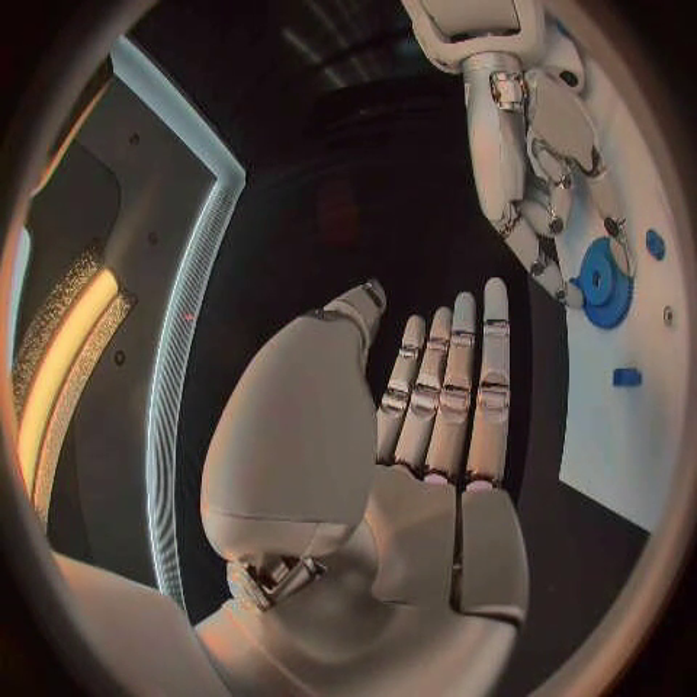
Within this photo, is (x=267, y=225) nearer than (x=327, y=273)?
No

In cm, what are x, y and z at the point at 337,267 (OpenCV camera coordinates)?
(-5.6, -25.0, 73.6)

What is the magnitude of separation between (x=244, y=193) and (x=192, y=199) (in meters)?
0.435

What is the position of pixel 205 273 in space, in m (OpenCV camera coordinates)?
(-0.980, -0.401, 1.064)

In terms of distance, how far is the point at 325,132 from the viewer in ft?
3.555

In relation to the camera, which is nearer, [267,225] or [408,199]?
[408,199]

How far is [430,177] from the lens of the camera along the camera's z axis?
2.290ft

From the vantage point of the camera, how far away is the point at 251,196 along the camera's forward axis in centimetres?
118.9

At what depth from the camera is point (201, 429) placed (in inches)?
30.80

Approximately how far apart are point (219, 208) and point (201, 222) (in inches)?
7.37

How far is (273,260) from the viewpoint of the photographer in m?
0.883

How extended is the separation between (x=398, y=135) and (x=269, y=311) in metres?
1.028

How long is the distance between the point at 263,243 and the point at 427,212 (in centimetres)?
83.2

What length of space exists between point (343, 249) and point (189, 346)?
1044 millimetres

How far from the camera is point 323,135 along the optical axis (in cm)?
108.3

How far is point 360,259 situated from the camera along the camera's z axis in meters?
0.710

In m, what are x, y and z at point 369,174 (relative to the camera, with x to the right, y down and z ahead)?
(0.085, -0.680, 0.820)

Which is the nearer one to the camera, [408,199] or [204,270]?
[408,199]

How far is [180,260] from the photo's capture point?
36.27 inches

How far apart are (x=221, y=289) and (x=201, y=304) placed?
216 millimetres

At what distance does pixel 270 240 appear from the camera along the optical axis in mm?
937
